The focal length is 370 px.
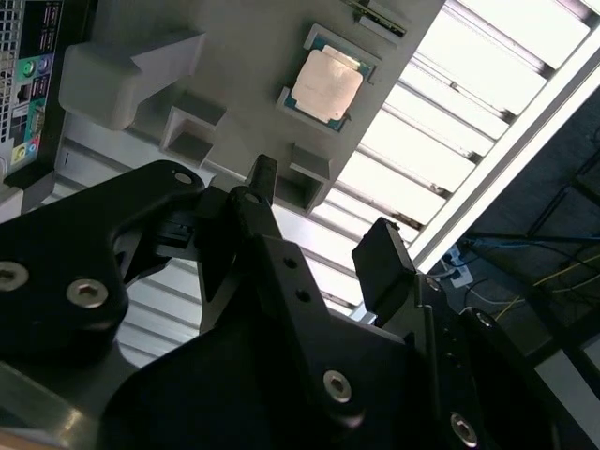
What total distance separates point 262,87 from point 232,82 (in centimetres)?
2.3

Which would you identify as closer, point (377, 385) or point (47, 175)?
point (377, 385)

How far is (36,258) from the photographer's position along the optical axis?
0.06 metres

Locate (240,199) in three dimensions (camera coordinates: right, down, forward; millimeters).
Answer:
(-17, -7, 108)

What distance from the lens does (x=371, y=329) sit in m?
0.09

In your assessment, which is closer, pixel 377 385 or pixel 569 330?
pixel 377 385

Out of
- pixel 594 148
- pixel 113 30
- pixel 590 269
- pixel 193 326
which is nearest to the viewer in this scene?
pixel 113 30

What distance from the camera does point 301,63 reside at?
0.907 feet

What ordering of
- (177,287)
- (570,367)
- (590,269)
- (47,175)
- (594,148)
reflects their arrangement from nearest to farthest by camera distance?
(47,175) < (177,287) < (594,148) < (590,269) < (570,367)

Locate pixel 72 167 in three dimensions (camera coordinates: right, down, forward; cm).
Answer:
(-20.6, -5.1, 33.5)

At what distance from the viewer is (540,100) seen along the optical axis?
290mm

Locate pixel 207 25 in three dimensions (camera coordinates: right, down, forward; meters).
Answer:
(-0.066, -0.142, 0.266)

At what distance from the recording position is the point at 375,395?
72mm

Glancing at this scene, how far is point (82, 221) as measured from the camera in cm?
7.5

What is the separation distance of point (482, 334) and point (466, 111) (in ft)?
0.80

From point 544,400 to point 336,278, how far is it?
1.002 ft

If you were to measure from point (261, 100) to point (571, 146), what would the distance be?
1.24 meters

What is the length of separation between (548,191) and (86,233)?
1.45 metres

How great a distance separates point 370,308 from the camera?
130 millimetres

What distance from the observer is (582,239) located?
1.13 meters

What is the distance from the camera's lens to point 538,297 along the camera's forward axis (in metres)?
1.36

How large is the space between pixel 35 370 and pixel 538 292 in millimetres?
1648

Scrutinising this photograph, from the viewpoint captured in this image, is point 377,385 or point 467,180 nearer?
point 377,385
